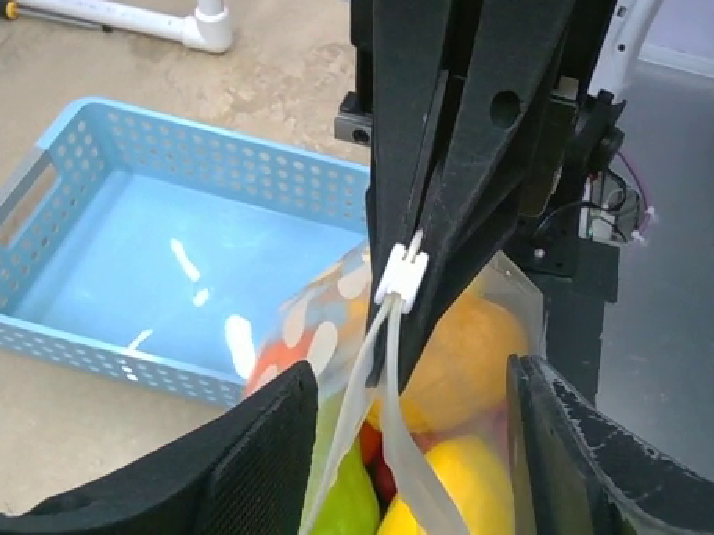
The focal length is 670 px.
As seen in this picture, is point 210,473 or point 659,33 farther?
point 659,33

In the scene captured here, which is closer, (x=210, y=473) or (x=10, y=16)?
(x=210, y=473)

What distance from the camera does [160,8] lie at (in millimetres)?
800

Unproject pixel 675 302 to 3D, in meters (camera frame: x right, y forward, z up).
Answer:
(0.295, 0.588, -0.033)

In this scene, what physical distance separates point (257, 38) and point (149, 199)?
0.254 m

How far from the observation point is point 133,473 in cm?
8.7

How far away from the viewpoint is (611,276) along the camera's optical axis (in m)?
0.602

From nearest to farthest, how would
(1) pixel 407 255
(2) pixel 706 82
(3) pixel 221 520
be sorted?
(3) pixel 221 520 → (1) pixel 407 255 → (2) pixel 706 82

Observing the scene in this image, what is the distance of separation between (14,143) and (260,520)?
681mm

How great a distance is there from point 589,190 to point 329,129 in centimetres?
27.5

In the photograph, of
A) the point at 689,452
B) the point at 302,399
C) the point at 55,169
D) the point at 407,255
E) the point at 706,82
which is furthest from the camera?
the point at 706,82

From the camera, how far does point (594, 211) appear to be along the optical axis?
643mm

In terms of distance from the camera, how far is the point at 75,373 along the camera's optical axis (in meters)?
0.548

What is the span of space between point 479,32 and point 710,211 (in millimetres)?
595

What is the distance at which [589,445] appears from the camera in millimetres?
91

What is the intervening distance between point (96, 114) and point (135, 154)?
0.155 ft

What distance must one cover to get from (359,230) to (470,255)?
43.5 centimetres

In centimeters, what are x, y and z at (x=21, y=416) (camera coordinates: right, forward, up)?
(-24.1, 52.9, -10.9)

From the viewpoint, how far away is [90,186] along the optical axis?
629mm

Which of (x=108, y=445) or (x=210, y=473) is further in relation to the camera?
(x=108, y=445)

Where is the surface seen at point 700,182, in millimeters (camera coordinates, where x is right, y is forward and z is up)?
(368, 674, 91)

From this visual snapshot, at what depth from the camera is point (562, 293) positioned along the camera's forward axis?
0.591m

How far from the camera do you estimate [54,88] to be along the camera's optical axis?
72.1 cm
